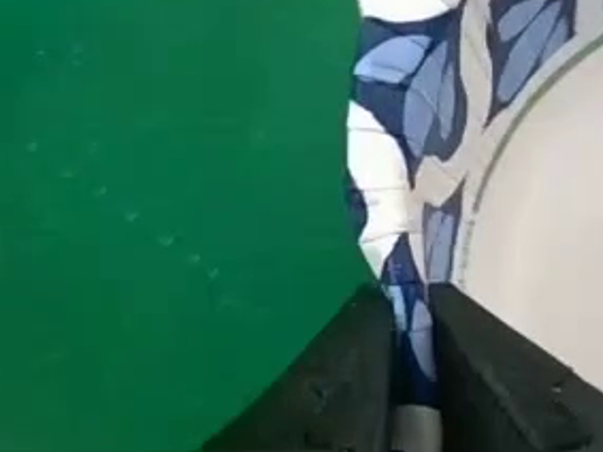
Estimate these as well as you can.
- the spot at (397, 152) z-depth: 9.5 cm
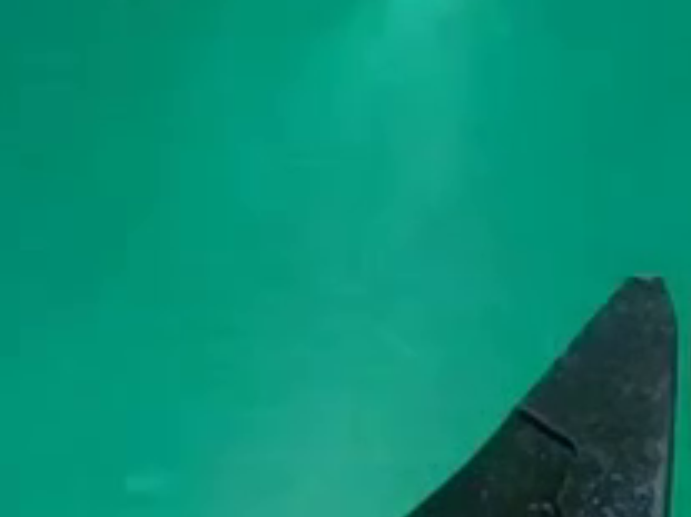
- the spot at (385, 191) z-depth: 37.0 cm
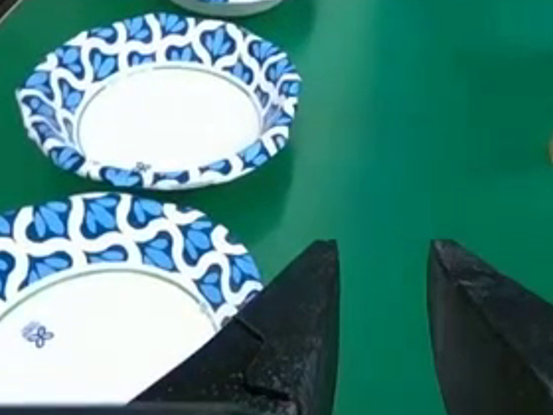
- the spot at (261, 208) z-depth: 42.5 cm
